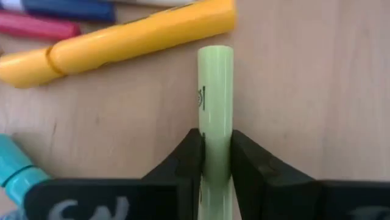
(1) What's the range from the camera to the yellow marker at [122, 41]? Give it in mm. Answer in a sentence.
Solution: The camera sees the yellow marker at [122, 41] at a depth of 103 mm.
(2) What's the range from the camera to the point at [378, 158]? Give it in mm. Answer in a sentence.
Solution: The camera sees the point at [378, 158] at a depth of 121 mm.
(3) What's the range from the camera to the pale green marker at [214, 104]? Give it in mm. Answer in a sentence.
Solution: The camera sees the pale green marker at [214, 104] at a depth of 89 mm.
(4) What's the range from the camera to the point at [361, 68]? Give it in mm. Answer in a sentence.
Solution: The camera sees the point at [361, 68] at a depth of 123 mm.
